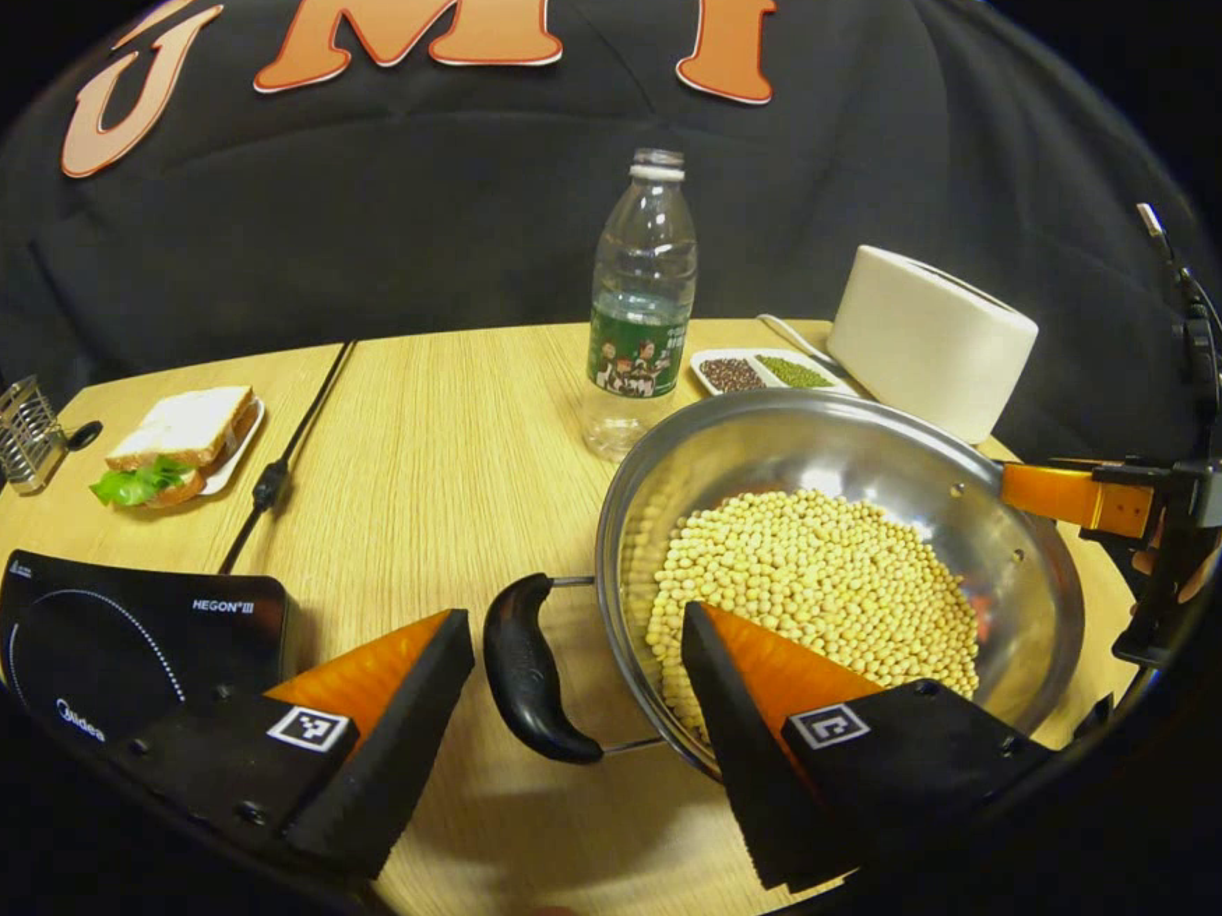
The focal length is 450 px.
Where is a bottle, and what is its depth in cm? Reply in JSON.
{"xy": [644, 272], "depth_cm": 23.8}
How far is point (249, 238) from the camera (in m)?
0.355
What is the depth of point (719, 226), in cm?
47.4
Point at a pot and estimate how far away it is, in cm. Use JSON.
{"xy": [763, 440], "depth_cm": 24.0}
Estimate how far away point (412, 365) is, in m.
0.412
